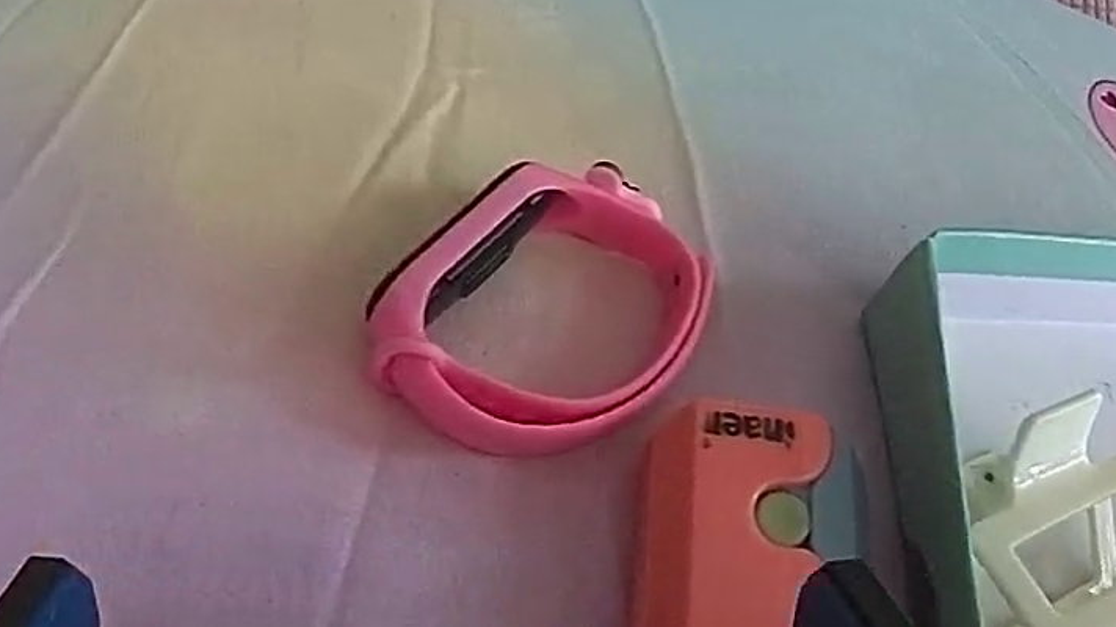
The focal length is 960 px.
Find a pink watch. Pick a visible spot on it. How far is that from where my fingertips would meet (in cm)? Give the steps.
Where the fingertips would meet: at (437, 563), depth ≈ 13.1 cm
Pink watch: at (474, 409), depth ≈ 16.1 cm
Ahead = object depth - fingertip depth = 16.1 - 13.1 = 3.0 cm
Right of the fingertips ≈ 0.6 cm
Down from the fingertips ≈ -1.8 cm
Straight-line distance = sqrt(ahead^2 + right^2 + down^2) = sqrt(3.0^2 + 0.6^2 + (-1.8)^2) = 3.5 cm
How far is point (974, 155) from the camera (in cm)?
22.1
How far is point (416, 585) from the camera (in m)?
0.159
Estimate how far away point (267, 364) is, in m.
0.175
